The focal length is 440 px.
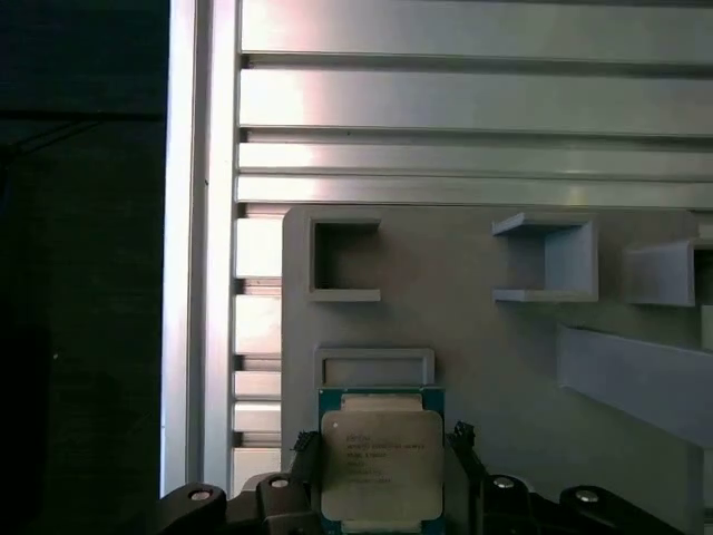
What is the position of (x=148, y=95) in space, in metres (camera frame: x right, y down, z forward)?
(-0.504, -0.436, 1.069)

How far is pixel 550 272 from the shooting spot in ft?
0.72

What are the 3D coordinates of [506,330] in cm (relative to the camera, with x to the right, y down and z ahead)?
(7.7, 2.9, 22.6)

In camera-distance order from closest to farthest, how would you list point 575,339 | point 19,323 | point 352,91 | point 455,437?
point 455,437
point 575,339
point 352,91
point 19,323

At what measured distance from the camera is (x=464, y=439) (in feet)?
0.49

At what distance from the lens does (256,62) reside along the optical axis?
0.775ft

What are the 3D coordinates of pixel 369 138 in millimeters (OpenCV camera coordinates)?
(8, -72, 235)

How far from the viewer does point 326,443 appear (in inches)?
6.00

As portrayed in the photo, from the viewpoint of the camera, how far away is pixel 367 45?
9.22 inches

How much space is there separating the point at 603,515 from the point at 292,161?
198 mm

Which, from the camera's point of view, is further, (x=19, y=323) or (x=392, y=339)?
(x=19, y=323)

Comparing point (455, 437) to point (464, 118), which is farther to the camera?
point (464, 118)

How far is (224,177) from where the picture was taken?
232mm

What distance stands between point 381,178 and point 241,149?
76 millimetres

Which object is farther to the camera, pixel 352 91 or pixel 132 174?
pixel 132 174

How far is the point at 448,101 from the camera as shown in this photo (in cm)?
23.4

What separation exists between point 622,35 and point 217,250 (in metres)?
0.25

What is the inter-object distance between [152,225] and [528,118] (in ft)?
3.31

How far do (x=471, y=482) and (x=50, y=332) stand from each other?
3.981 feet

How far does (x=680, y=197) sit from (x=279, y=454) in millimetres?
252

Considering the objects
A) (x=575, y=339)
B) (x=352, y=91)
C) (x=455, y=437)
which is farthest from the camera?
(x=352, y=91)

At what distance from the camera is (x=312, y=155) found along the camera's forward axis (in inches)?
9.19

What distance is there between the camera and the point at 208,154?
0.23m
